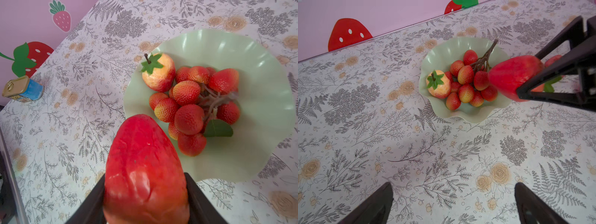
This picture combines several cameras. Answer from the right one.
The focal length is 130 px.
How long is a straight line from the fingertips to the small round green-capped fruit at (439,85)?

8.0 inches

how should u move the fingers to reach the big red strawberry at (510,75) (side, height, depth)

right 2.8 inches, up 2.4 inches, forward 3.8 inches

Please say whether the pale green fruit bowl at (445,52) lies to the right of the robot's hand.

no

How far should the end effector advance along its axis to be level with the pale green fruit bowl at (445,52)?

12.1 inches

